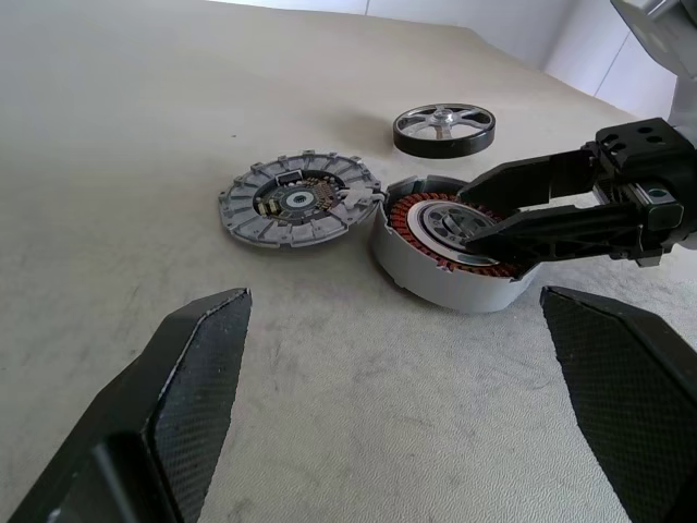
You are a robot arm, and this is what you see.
The lid at [298, 199] is at a depth of 25.0 centimeters.
The estimated depth of the spoked rotor at [442, 128] from the camera is 33.1 centimeters.
From the viewpoint of this photo, the motor housing at [451, 253] is 20.8 centimeters away.
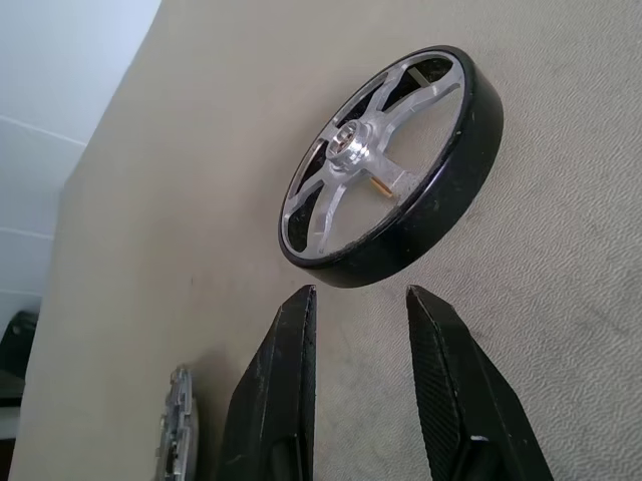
The spot at [475, 234] is at a depth of 11.8 centimeters.
The estimated depth of the spot at [247, 419] from the camera is 6.3 centimeters.
From the viewpoint of this photo, the spot at [378, 167] is 13.4 centimeters away.
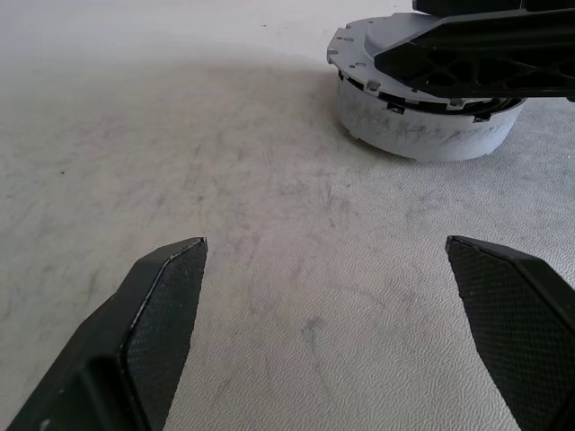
The motor housing at [422, 134] is at a depth of 15.3 centimeters.
The estimated depth of the spot at [448, 89] from the camera is 13.7 centimeters.
From the viewpoint of this photo, the spot at [545, 217] is 14.5 centimeters away.
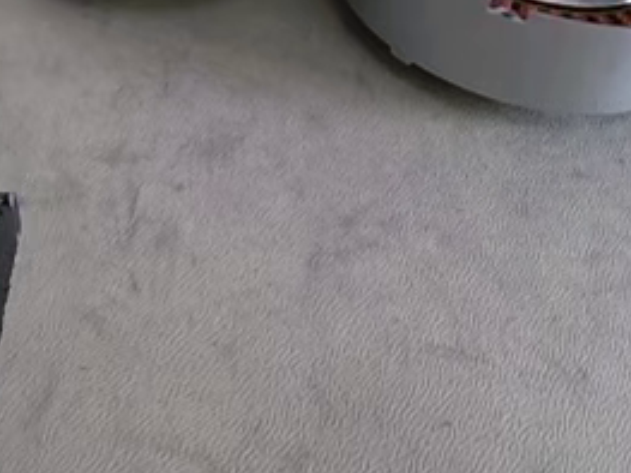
The spot at [257, 171] is at a depth of 18.5 centimeters.
The estimated depth of the spot at [497, 370] from the camera is 16.5 centimeters.
From the viewpoint of this photo, the spot at [140, 123] is 18.8 centimeters away.
